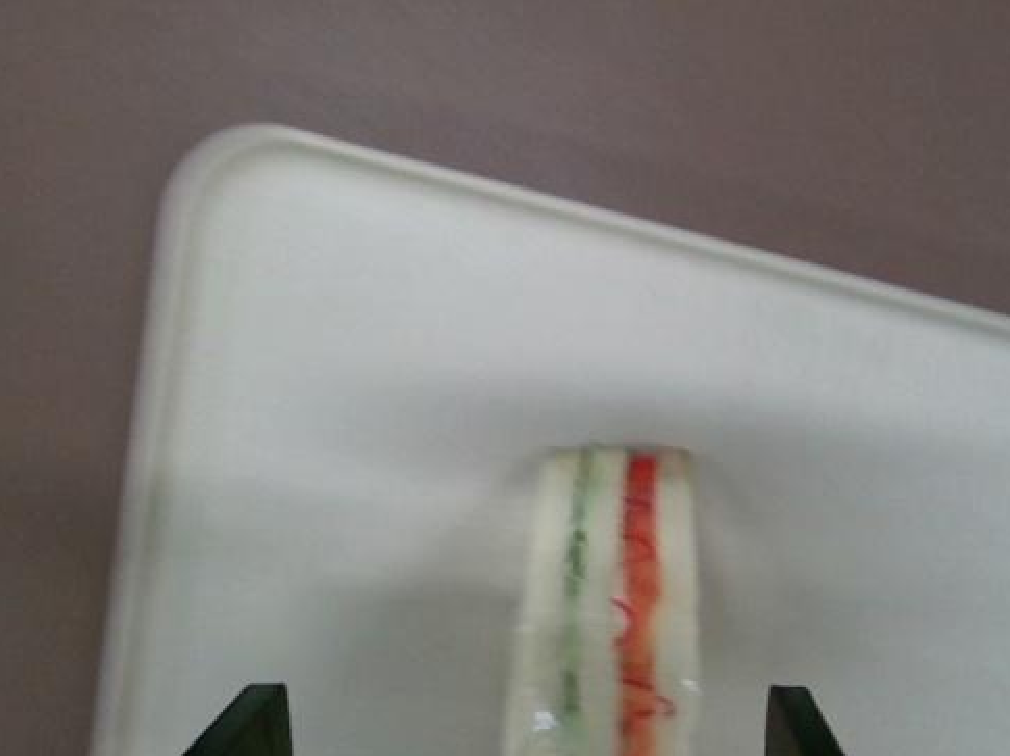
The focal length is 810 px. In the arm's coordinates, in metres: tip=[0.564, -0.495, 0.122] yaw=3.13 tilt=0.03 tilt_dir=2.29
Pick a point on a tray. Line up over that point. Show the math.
Tray: at (298, 450)
Where the gripper would land: (546, 582)
Error right in the picture ≈ -0.084 m
Error up in the picture ≈ 0.028 m
Picture right, in the arm's axes = (cos(yaw), sin(yaw)) = (cos(3.13), sin(3.13)) = (-1.000, 0.012)
Picture up, in the arm's axes = (-sin(yaw), cos(yaw)) = (-0.012, -1.000)
Move = error right × picture right + error up × picture up = -0.084 × (-1.000, 0.012) + 0.028 × (-0.012, -1.000) = (0.084, -0.029) m
Target = tip + move = (0.564, -0.495) + (0.084, -0.029) = (0.648, -0.524) m
Length of the move = √(0.084² + (-0.029)²) = 0.089 m
Lined up before the move (within 0.02 m)? 0.089 ≥ 0.02, so no
